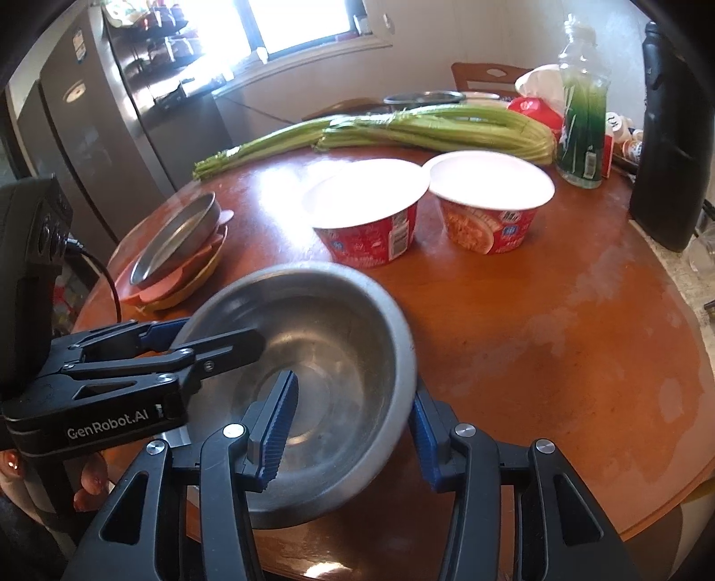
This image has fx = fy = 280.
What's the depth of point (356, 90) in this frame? Close to 1025 millimetres.
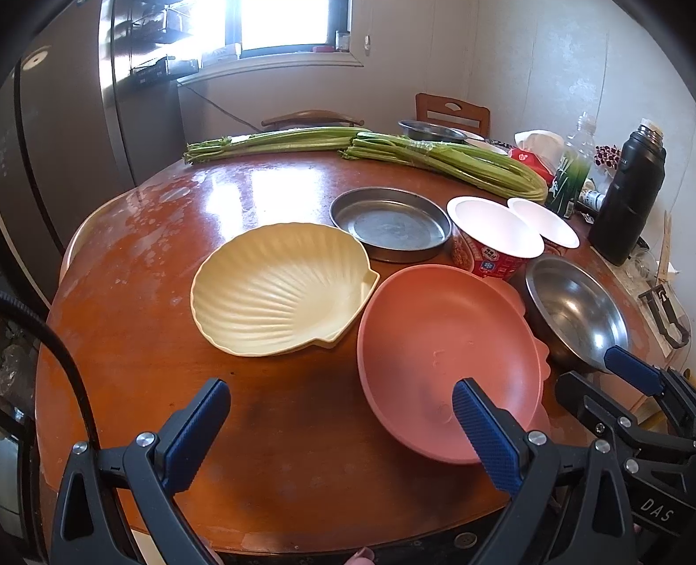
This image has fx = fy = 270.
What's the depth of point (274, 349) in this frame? Close to 165 millimetres.
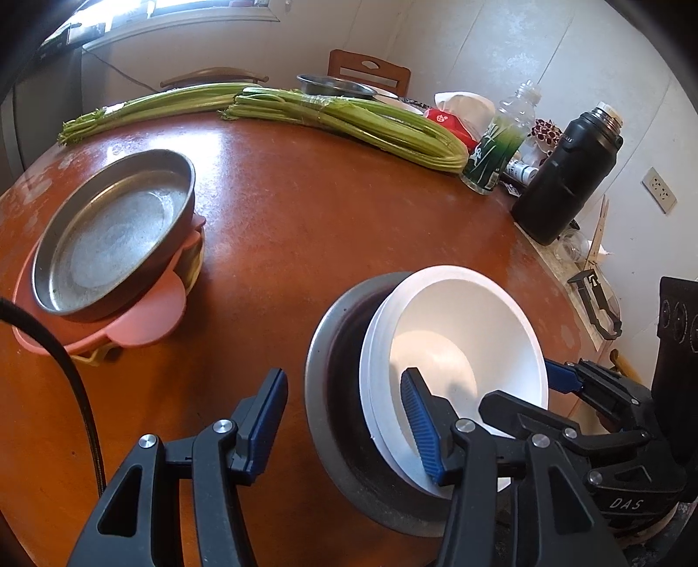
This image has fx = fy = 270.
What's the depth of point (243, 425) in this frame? Close to 76 millimetres.
